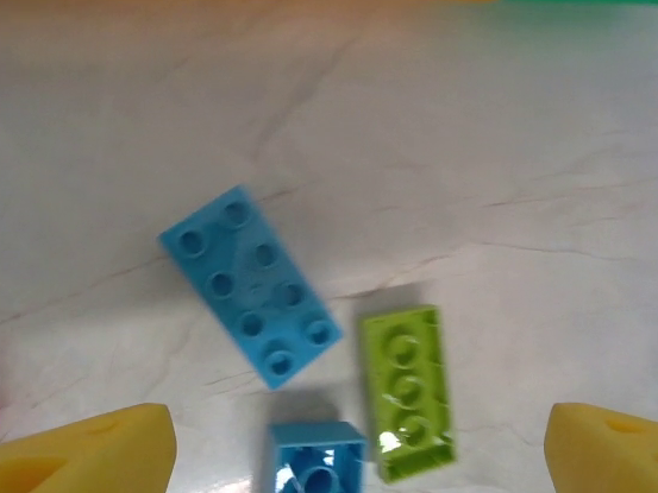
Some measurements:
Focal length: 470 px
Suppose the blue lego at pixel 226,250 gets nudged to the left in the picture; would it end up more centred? No.
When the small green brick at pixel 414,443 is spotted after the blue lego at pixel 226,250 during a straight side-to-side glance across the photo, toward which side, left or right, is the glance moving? Right.
